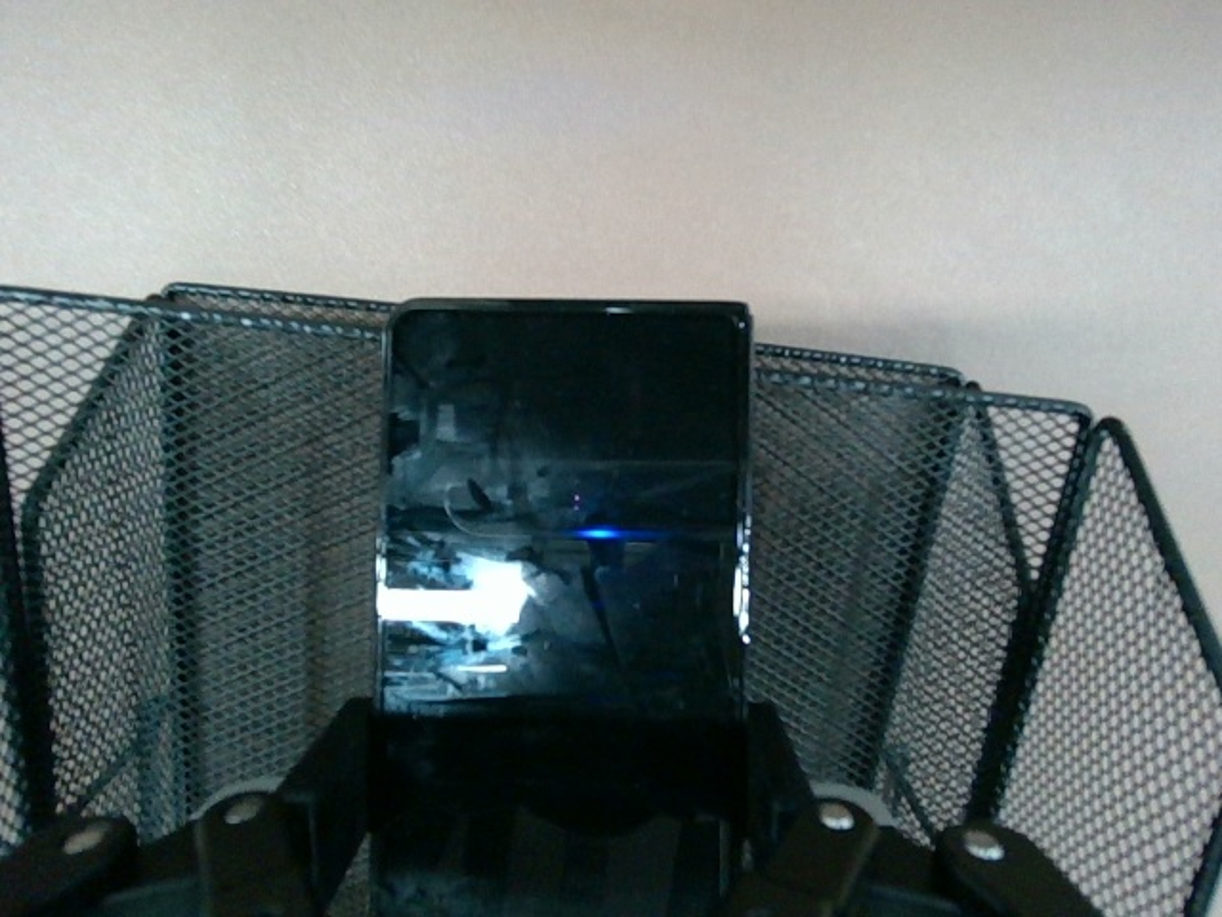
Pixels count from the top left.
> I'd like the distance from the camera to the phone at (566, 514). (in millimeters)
Maybe 141 mm.
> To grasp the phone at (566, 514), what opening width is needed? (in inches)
About 2.7 in.
